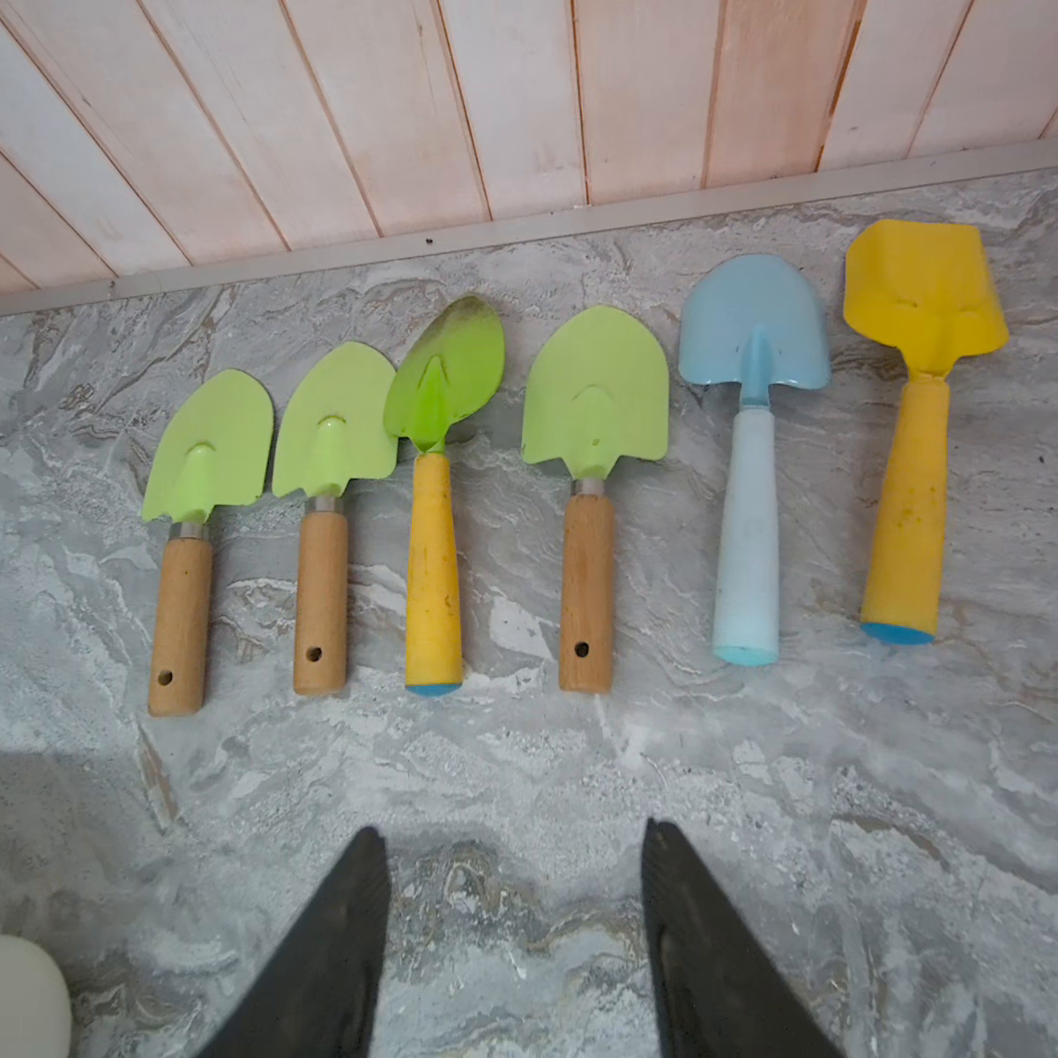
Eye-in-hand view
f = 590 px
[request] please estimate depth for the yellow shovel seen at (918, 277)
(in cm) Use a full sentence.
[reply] The range from the camera to the yellow shovel seen at (918, 277) is 26.9 cm.
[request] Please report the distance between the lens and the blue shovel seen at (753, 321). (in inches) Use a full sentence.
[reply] From the viewpoint of this photo, the blue shovel seen at (753, 321) is 11.1 in away.
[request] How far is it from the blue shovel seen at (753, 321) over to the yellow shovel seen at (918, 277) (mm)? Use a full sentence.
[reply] The vector from the blue shovel seen at (753, 321) to the yellow shovel seen at (918, 277) has a length of 73 mm.
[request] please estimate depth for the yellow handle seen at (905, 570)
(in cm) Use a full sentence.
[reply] The yellow handle seen at (905, 570) sits 22.8 cm from the camera.
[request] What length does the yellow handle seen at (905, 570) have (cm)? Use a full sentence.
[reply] Measured end to end, the yellow handle seen at (905, 570) is approximately 10.6 cm.
